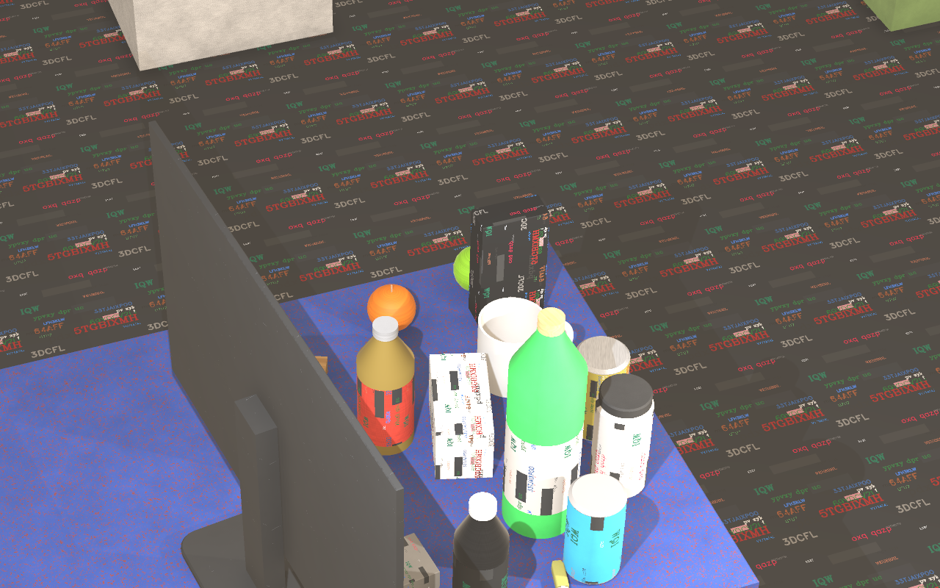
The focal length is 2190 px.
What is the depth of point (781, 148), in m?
4.598
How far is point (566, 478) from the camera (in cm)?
248.6
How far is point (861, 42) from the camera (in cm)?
488.7
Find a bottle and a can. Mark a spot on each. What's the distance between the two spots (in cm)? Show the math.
Bottle: pixel (481, 547), depth ≈ 234.4 cm
Can: pixel (594, 528), depth ≈ 242.4 cm
Difference across the image ≈ 12.6 cm
Depth difference = 242.4 − 234.4 = 8.0 cm
Total distance = √(difference across the image² + depth difference²) = √(12.6² + 8.0²) = 14.9 cm
